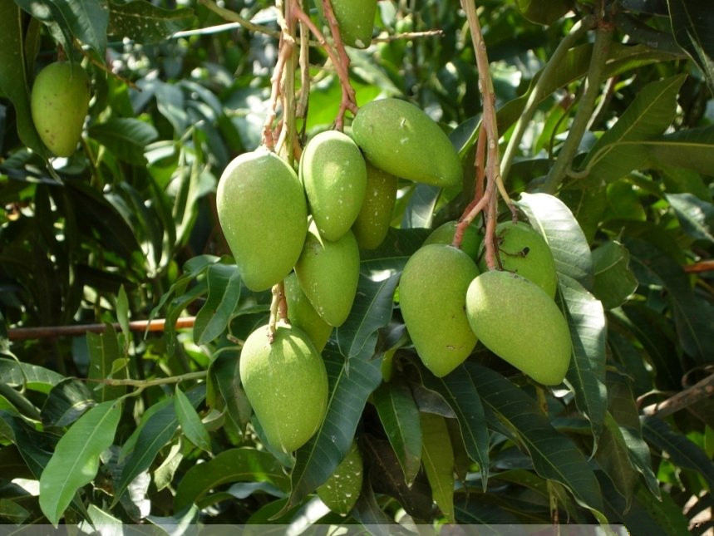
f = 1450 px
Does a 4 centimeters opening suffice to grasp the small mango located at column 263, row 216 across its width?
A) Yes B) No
B)
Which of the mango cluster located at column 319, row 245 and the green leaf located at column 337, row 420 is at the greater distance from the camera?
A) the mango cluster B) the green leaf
B)
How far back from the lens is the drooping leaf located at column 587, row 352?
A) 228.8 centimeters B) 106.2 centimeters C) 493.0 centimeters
B)
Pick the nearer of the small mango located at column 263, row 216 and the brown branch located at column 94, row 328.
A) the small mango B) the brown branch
A)
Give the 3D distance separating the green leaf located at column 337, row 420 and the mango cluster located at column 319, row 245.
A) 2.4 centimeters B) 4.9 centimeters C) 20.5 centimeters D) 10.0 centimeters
C)
